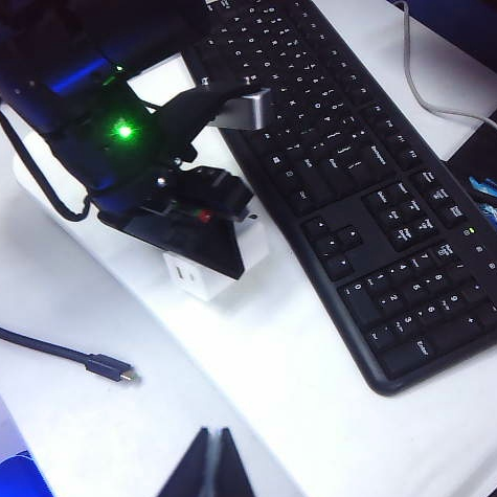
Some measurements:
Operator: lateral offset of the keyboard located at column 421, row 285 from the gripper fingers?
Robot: Right 12.7cm
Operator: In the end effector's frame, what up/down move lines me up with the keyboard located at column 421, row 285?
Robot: Down 13.0cm
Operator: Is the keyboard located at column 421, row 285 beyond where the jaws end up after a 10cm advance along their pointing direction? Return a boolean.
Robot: True
